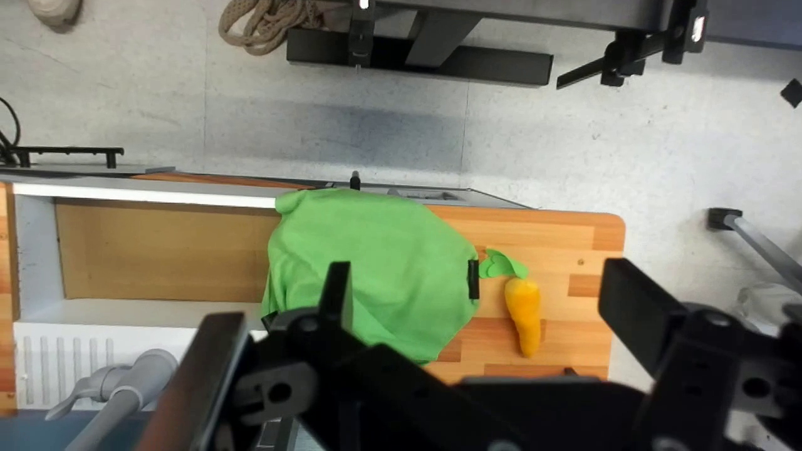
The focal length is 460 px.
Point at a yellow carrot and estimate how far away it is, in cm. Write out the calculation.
Location: (525, 314)
Edges: (511, 319), (541, 314)
Span in the image = √((541 - 511)² + (319 - 314)²) = 30 px
Physical span ≈ 3.5 cm
Distance = focal length · physical span / span in the image = 460 · 3.5 / 30 = 53.7 cm
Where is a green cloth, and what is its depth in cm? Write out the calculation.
Location: (388, 257)
Edges: (268, 239), (479, 300)
Span in the image = √((479 - 268)² + (300 - 239)²) = 220 px
Physical span ≈ 26.9 cm
Distance = focal length · physical span / span in the image = 460 · 26.9 / 220 = 56.2 cm
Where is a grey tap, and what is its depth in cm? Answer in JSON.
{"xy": [155, 369], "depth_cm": 54.3}
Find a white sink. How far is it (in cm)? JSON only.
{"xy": [150, 193], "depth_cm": 54.8}
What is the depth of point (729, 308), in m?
1.191
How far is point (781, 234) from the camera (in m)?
1.169
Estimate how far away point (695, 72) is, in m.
1.109
